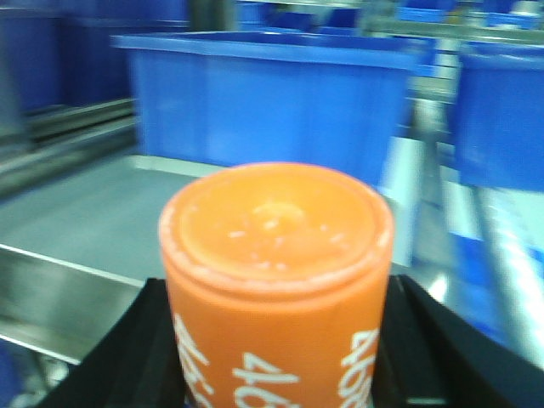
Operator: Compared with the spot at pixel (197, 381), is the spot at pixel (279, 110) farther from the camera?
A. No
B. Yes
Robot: B. Yes
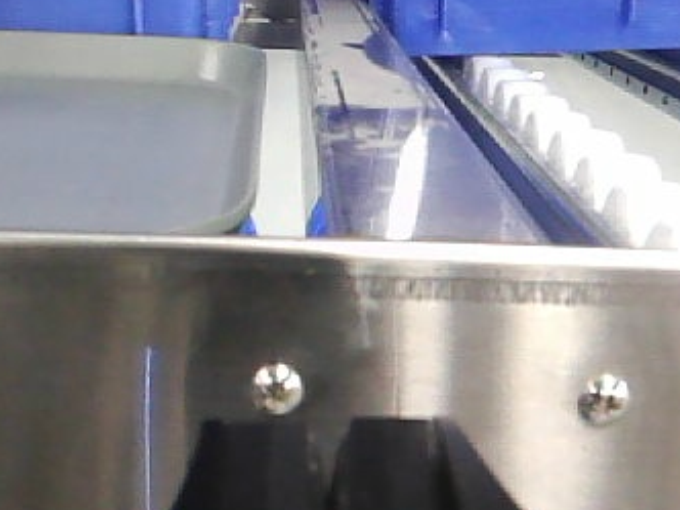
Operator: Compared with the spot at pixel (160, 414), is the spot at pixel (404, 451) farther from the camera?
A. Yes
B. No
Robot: B. No
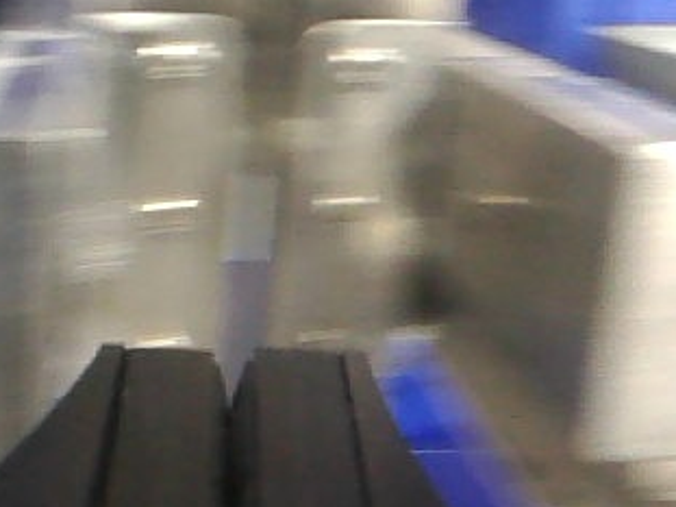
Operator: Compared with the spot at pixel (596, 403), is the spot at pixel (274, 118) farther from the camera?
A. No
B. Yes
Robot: B. Yes
